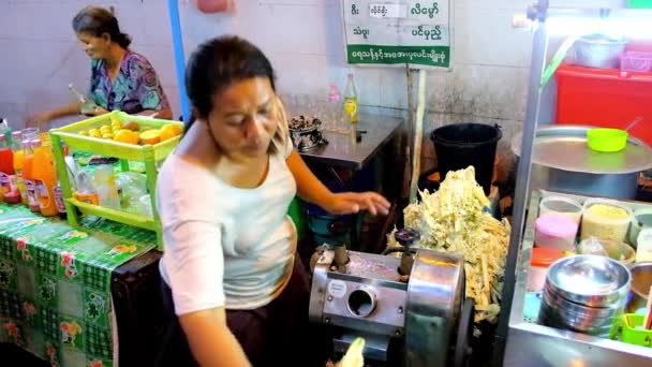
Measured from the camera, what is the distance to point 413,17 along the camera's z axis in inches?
108

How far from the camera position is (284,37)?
3174mm

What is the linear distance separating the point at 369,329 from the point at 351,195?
462 mm

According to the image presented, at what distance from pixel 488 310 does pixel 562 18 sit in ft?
4.05

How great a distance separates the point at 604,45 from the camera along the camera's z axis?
2186 mm

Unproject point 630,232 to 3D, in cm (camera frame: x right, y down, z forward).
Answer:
(89, 14, 159)

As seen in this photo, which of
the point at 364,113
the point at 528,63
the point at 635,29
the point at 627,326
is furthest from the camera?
the point at 364,113

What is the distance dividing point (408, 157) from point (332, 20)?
2.85 ft

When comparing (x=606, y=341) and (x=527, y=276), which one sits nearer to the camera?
(x=606, y=341)

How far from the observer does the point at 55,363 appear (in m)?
2.17

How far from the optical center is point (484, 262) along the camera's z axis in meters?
2.12

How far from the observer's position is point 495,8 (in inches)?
103

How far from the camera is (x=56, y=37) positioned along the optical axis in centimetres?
396

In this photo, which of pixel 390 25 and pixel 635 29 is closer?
pixel 635 29

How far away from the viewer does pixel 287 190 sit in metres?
1.53

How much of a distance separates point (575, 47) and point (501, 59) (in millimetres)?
443

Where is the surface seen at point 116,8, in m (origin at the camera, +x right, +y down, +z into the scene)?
(-1.40, -1.17, 3.62)

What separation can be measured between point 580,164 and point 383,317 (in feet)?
2.76

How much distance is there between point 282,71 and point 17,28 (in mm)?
2302

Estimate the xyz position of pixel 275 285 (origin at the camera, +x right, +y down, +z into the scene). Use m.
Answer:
(-0.15, 0.30, 1.61)

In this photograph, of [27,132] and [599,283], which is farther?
[27,132]

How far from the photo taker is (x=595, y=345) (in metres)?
1.17

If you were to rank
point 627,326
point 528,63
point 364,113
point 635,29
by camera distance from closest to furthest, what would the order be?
point 635,29 → point 627,326 → point 528,63 → point 364,113
